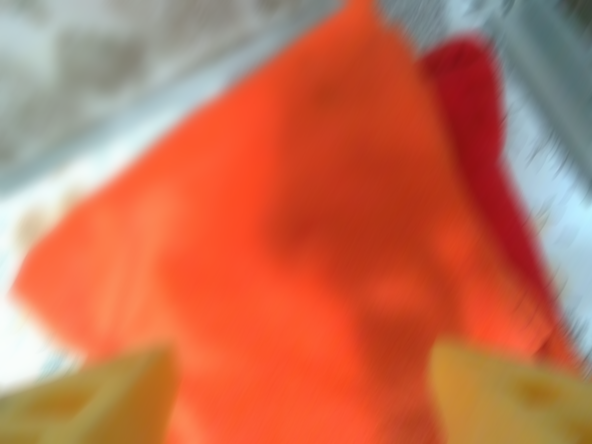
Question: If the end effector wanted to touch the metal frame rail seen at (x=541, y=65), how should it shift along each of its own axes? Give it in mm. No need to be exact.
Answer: 130 mm right, 67 mm up, 138 mm forward.

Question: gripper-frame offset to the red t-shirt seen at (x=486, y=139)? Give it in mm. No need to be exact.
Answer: 85 mm right, 37 mm up, 94 mm forward.

